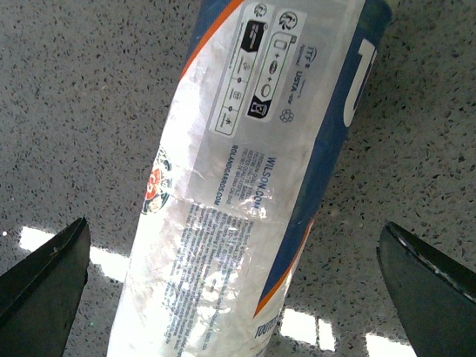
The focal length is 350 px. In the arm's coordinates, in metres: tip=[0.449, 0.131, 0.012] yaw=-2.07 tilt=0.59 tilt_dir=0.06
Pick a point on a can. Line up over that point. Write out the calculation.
Can: at (295, 16)
Going straight down, the gripper lands at: (241, 216)
Error right in the image ≈ 0.017 m
Error up in the image ≈ 0.064 m
Image right, in the arm's axes = (cos(yaw), sin(yaw)) = (cos(-2.07), sin(-2.07)) = (-0.479, -0.878)
Image up, in the arm's axes = (-sin(yaw), cos(yaw)) = (0.878, -0.479)
Move = error right · image right + error up · image up = 0.017 · (-0.479, -0.878) + 0.064 · (0.878, -0.479) = (0.048, -0.046) m
Goal = tip + move = (0.449, 0.131) + (0.048, -0.046) = (0.497, 0.085) m
Distance to move = √(0.048² + (-0.046)²) = 0.066 m
Lined up already (within 0.02 m)? 0.066 ≥ 0.02, so no
